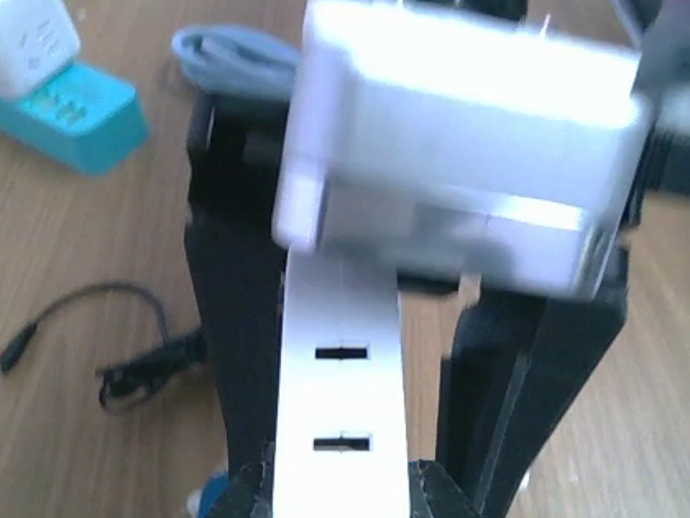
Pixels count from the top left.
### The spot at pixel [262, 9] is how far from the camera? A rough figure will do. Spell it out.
Four hundred seventy-five millimetres

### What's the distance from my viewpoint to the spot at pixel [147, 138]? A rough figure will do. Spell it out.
Three hundred eighty-two millimetres

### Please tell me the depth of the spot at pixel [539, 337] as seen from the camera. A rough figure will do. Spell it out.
One hundred thirty-seven millimetres

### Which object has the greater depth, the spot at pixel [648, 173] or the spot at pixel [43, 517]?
The spot at pixel [43, 517]

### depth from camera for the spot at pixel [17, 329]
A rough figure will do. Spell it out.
Two hundred ninety-seven millimetres

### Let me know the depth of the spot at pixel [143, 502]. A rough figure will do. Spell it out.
Two hundred forty-six millimetres

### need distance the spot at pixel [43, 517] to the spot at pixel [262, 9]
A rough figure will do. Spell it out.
Three hundred seventy millimetres

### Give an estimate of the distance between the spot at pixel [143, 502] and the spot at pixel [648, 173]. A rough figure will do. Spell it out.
Two hundred twenty-seven millimetres

